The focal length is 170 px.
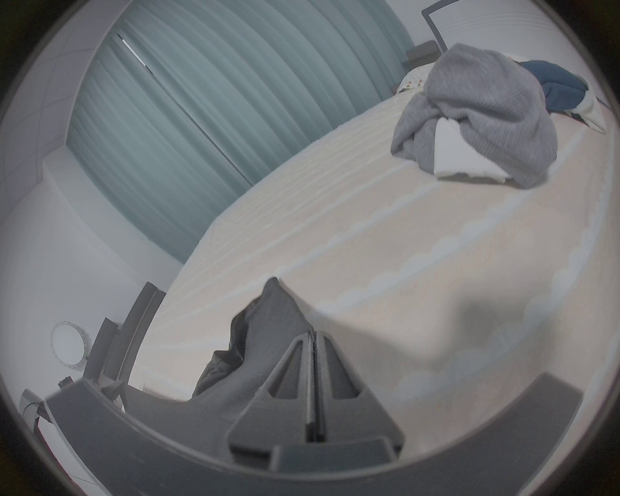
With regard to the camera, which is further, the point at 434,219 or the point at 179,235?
the point at 179,235

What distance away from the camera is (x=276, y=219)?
1.190ft

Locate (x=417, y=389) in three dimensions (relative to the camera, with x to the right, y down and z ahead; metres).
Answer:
(0.062, 0.081, 0.068)

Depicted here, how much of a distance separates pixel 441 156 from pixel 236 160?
1400 mm

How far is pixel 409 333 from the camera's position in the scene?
0.302ft

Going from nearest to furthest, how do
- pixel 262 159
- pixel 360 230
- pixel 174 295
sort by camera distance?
pixel 360 230, pixel 174 295, pixel 262 159

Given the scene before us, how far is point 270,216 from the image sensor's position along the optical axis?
0.398 metres

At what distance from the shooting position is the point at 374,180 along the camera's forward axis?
231 millimetres

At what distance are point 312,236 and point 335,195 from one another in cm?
9.0

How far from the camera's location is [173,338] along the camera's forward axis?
0.313 metres

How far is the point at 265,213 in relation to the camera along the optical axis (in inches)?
17.45

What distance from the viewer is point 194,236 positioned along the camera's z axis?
1711 mm

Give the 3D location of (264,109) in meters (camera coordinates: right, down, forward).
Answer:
(-0.320, -0.975, 0.948)

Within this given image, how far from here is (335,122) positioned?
1013 mm

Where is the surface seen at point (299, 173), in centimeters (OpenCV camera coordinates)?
(-3.4, -24.6, 52.3)

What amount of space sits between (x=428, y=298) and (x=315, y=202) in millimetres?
244

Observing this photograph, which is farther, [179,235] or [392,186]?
[179,235]

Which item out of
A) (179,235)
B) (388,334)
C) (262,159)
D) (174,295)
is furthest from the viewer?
(179,235)

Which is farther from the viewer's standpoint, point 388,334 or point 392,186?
point 392,186

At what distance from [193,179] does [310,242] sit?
5.267 feet

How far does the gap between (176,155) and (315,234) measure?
5.498 ft

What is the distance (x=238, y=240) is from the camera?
1.447ft

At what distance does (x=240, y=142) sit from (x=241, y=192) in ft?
1.362
